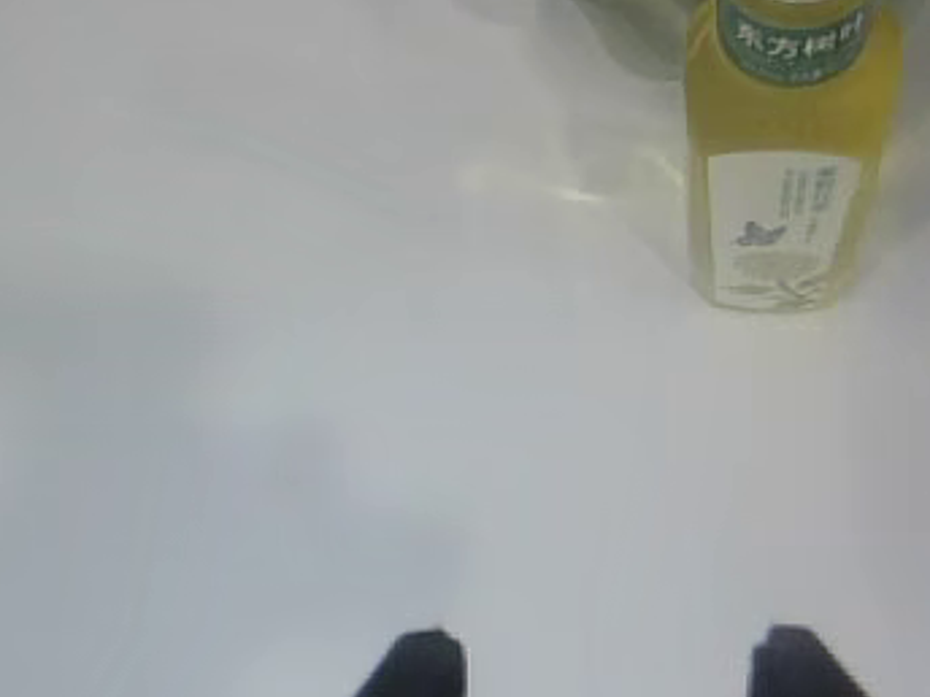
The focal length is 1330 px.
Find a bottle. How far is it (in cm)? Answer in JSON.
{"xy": [790, 44], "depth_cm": 34.1}
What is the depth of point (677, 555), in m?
0.46
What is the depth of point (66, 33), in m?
0.56
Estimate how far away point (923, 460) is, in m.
0.47
